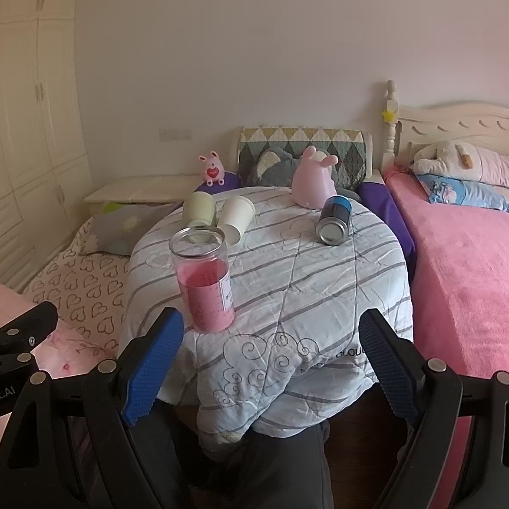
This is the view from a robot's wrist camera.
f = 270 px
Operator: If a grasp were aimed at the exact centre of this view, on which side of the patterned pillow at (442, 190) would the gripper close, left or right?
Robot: left
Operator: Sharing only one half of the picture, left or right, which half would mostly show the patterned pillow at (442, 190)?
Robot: right
